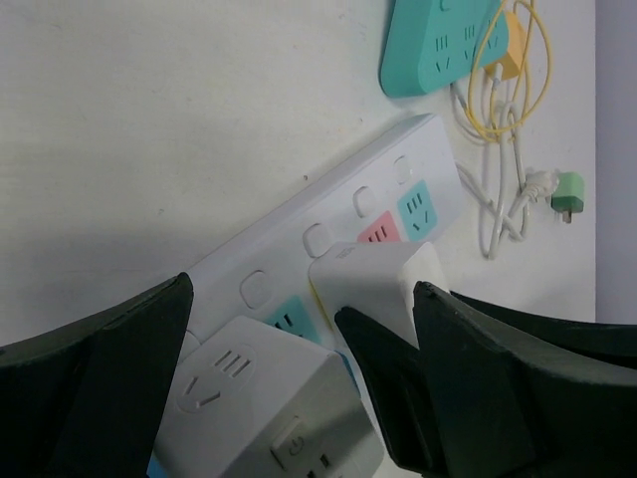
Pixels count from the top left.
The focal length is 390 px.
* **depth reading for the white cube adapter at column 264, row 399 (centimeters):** 12.1
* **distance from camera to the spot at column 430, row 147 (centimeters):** 26.7
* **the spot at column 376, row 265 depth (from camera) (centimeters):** 16.9
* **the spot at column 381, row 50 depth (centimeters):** 27.5
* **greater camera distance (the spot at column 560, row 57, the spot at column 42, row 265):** spot at column 560, row 57
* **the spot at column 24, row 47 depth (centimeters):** 14.4
